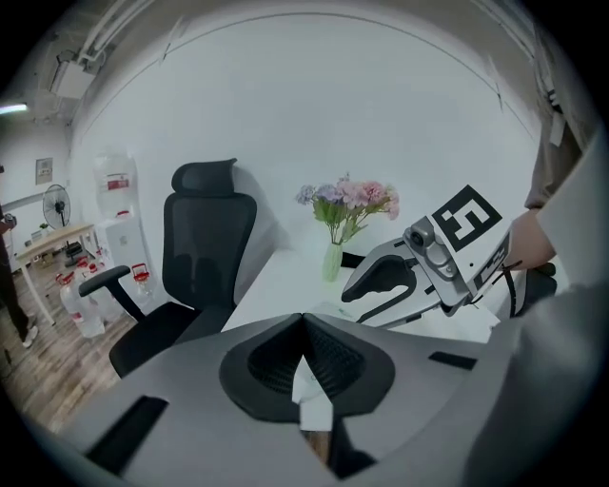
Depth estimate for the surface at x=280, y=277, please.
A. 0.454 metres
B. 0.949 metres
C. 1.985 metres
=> A
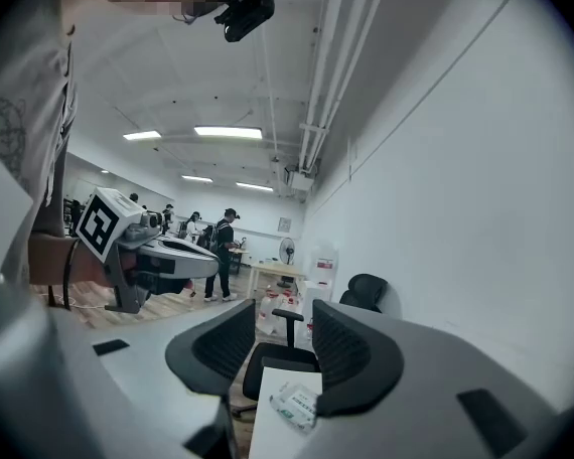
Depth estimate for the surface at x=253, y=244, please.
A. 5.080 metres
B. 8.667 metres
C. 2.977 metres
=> A
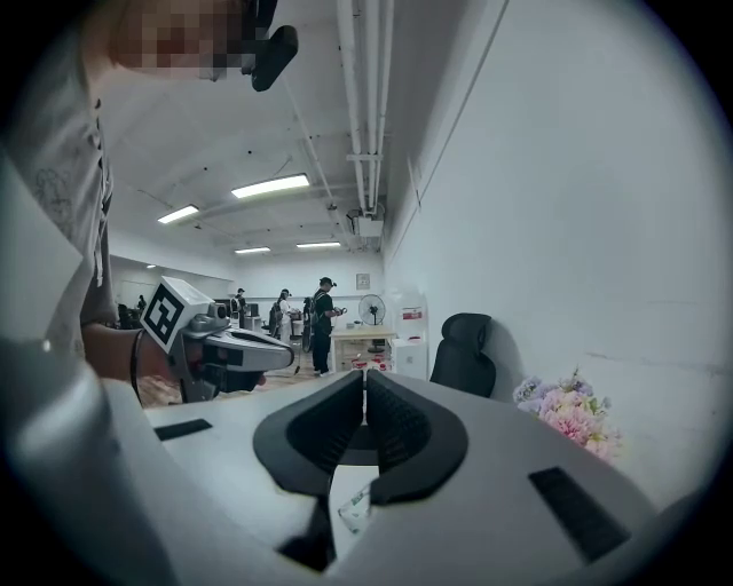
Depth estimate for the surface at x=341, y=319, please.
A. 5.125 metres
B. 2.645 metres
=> A
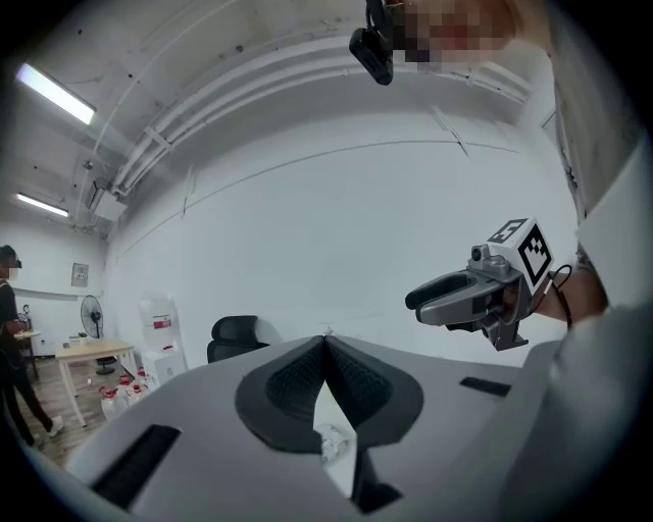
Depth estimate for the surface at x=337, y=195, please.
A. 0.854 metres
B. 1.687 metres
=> A
